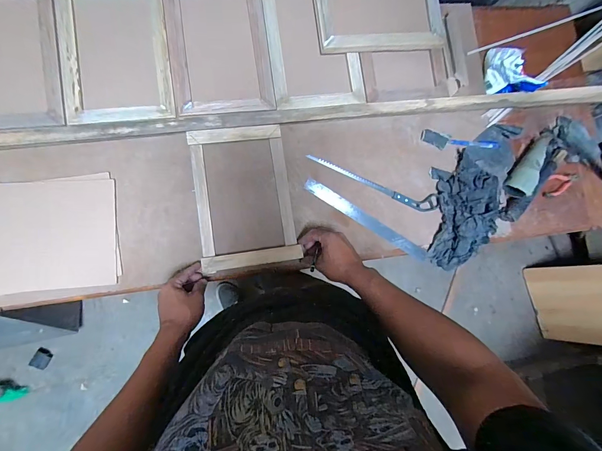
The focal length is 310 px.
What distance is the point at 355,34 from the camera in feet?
2.331

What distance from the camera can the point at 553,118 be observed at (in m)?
0.818

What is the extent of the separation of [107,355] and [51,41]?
3.885 feet

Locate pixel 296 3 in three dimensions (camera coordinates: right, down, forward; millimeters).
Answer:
(-12, -504, 683)

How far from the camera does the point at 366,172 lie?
0.707 m

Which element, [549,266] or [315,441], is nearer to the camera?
[315,441]

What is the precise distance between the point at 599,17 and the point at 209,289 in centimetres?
152.9

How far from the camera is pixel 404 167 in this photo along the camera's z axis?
73.4 centimetres

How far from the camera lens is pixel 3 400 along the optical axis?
45.08 inches

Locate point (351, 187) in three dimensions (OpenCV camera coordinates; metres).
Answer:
(0.113, -0.087, 0.703)

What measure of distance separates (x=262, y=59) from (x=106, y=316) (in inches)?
47.58

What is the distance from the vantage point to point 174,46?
0.627 metres

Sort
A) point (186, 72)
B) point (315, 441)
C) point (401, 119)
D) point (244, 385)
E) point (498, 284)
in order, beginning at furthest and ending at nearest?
point (498, 284) → point (401, 119) → point (186, 72) → point (244, 385) → point (315, 441)

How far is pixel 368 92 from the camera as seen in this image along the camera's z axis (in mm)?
697

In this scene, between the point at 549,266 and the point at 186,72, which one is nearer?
the point at 186,72

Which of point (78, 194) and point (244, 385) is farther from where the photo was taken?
point (78, 194)

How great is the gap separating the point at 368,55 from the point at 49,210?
75.0cm

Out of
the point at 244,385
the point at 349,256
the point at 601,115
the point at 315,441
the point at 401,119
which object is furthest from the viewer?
the point at 601,115

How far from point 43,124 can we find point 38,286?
0.311 m

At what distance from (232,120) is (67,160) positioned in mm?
336

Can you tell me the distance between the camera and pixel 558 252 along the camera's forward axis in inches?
64.65

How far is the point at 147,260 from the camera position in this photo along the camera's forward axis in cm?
60.7

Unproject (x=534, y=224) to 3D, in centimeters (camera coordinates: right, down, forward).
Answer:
(57.8, -0.5, 79.6)
